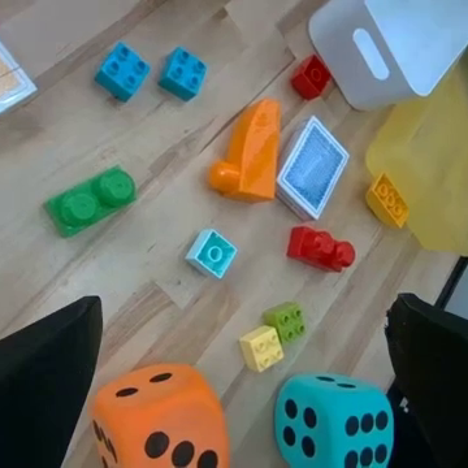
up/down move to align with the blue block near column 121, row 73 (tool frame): up by 6 cm
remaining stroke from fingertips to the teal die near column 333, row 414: 19 cm
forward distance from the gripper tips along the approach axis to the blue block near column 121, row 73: 26 cm
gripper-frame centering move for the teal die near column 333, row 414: right by 10 cm, down by 21 cm
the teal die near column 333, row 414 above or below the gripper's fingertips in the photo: below
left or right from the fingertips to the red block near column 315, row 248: right
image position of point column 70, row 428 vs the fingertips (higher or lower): lower
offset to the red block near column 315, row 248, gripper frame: right by 10 cm, down by 10 cm, forward by 29 cm
